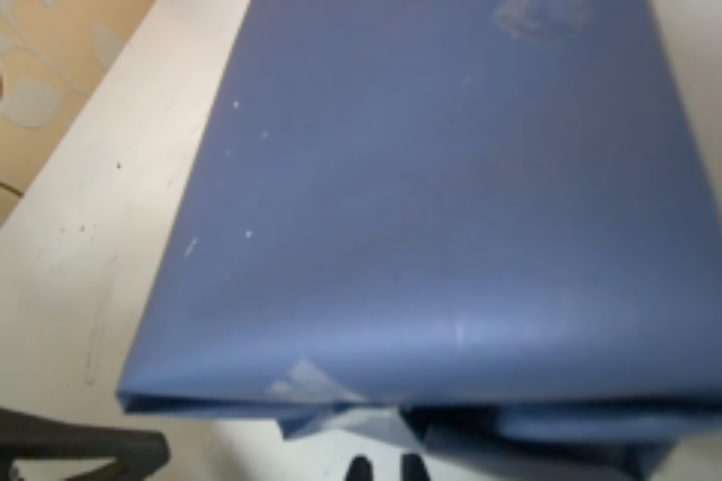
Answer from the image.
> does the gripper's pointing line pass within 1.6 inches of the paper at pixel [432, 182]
No
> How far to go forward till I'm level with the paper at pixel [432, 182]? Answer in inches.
About 0.5 inches
